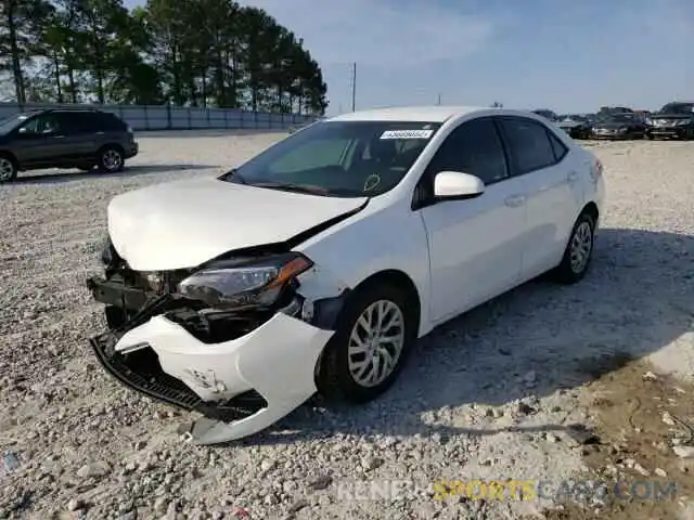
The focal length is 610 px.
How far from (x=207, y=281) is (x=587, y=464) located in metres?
1.98

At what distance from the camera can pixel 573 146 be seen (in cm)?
548

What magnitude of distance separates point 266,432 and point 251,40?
196 ft

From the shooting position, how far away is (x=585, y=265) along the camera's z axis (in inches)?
220

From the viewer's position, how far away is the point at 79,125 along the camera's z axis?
14.7m

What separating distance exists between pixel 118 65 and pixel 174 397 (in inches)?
1958

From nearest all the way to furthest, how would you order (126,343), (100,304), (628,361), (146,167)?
(126,343), (628,361), (100,304), (146,167)

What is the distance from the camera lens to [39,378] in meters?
3.63

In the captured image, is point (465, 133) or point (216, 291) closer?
point (216, 291)

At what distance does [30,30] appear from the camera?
134 feet

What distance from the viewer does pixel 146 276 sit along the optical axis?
317cm

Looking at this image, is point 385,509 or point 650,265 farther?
point 650,265

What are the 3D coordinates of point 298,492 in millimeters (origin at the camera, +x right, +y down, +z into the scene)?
(-212, 1021, 2674)

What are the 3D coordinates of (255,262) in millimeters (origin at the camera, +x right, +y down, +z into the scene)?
(-433, 13, 2879)

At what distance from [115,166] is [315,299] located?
1389 centimetres

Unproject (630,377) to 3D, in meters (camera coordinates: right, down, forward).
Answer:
(1.73, 0.72, 3.72)

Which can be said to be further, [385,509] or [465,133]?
[465,133]

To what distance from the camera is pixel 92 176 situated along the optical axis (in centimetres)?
1450

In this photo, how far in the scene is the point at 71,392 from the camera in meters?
3.47

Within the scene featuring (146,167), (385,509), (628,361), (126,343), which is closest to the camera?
(385,509)

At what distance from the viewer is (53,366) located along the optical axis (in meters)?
3.79

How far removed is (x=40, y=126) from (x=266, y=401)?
1332cm

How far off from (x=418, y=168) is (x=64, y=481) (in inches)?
98.0
